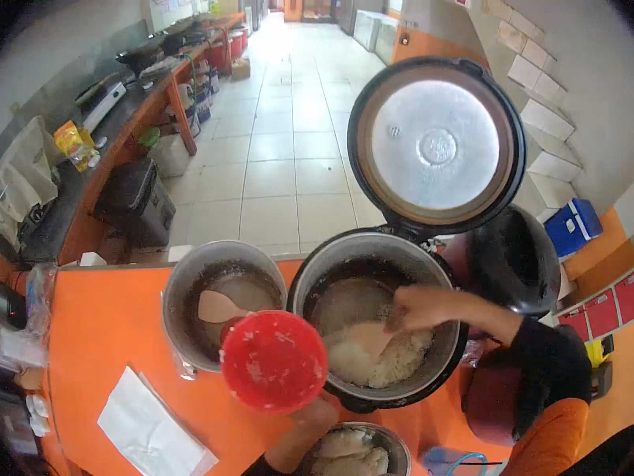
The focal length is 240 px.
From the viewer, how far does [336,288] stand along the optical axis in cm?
43.8

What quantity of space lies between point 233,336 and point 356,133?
0.29 m

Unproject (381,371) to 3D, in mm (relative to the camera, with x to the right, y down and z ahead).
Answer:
(92, 195, 306)

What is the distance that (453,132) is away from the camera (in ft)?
0.90

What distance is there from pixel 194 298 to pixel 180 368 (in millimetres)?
156

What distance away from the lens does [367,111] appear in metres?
0.30

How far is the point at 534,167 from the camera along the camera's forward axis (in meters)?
1.18

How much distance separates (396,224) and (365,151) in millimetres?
125

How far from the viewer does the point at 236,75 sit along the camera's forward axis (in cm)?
266.2

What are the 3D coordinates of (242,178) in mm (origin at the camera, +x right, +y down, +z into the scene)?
(-597, -478, 1846)

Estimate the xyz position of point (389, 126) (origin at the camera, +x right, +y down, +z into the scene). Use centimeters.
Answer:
(10.2, -15.6, 30.6)

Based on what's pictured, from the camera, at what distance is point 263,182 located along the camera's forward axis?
184.1 cm

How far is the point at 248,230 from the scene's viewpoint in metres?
1.64

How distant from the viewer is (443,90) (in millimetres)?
244

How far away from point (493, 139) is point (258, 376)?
16.32 inches

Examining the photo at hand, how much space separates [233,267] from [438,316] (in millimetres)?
430

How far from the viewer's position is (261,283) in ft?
1.77
